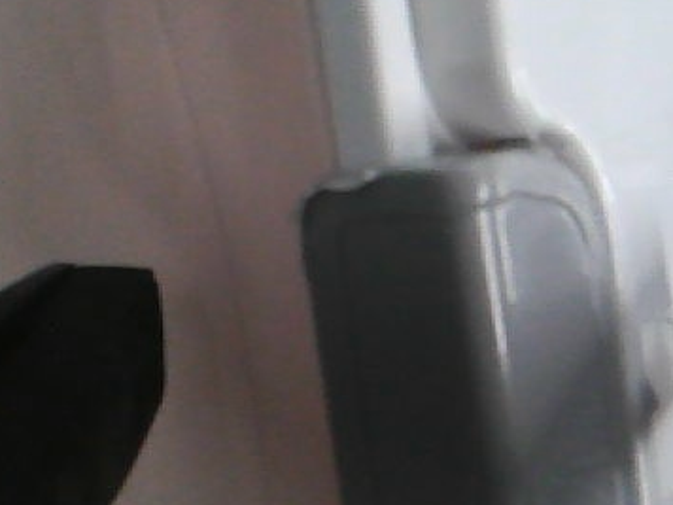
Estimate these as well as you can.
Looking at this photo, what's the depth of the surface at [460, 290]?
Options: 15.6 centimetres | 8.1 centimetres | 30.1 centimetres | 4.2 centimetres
8.1 centimetres
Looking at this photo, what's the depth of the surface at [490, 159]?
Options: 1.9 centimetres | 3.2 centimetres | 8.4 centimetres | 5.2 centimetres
8.4 centimetres
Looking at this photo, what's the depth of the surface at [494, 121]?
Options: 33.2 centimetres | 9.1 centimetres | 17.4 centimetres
9.1 centimetres
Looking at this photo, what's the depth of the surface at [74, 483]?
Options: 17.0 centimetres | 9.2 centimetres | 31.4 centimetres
9.2 centimetres
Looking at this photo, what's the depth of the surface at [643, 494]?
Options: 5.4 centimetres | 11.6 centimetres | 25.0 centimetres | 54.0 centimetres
11.6 centimetres
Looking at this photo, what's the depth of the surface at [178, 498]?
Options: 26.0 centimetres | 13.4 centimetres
13.4 centimetres
